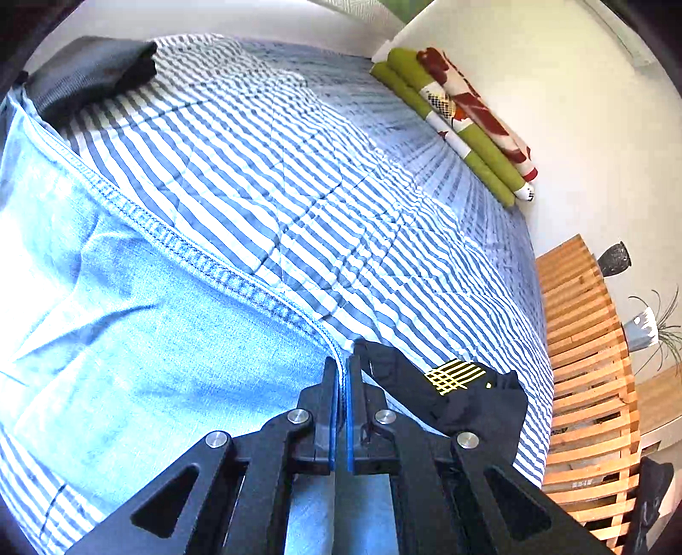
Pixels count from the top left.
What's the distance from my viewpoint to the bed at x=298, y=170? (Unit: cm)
around 30.1 cm
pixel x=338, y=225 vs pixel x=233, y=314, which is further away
pixel x=338, y=225
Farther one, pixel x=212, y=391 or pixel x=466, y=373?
pixel x=466, y=373
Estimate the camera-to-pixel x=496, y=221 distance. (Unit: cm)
around 75.6 cm
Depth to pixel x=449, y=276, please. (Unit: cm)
around 38.3 cm
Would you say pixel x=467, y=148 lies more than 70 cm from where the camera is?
yes
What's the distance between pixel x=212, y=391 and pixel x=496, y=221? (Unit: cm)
around 91.5 cm
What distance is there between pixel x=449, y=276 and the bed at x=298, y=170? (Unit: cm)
around 26.8 cm
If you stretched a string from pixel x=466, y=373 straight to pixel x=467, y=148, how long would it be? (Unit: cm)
around 97.3 cm
